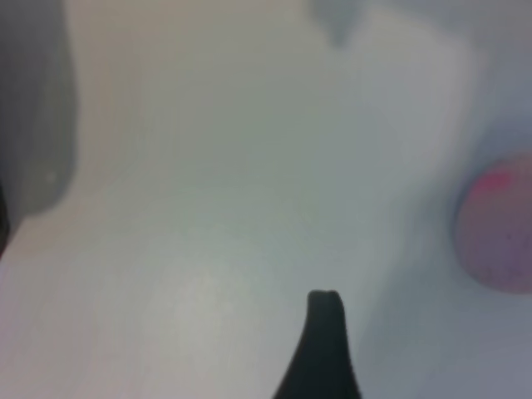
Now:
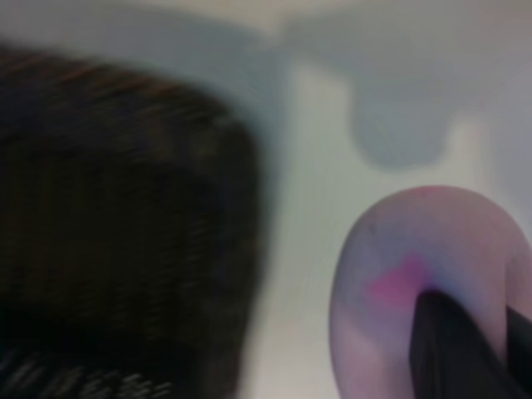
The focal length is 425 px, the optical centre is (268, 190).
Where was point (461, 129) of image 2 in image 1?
[456, 106]
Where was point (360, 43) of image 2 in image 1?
out of view
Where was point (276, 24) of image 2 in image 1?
out of view
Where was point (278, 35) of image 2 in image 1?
out of view
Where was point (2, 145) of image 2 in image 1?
out of view
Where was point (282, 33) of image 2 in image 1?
out of view
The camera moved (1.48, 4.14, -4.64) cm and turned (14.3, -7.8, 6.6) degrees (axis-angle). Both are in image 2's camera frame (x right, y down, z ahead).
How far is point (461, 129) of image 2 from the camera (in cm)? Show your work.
Match in image 1: (456, 106)
Lens distortion: small
Corrected for the turn = (456, 106) rotated by (-14.3, 7.8, -6.6) degrees = (519, 186)
Parallax in x = 519 - 461 = 58 px
Pixels from centre = 519 - 268 = 251 px
Depth = (focal length * move right - pixels from centre * move ahead) / parallax = (425 * 1.48 - 251 * (-4.64)) / 58 = (629 - (-1164.64)) / 58 = 1793.64 / 58 = 30.9 cm
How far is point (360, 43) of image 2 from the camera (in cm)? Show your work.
Match in image 1: out of view, so can't triangulate
Estimated depth ~ 32.1 cm
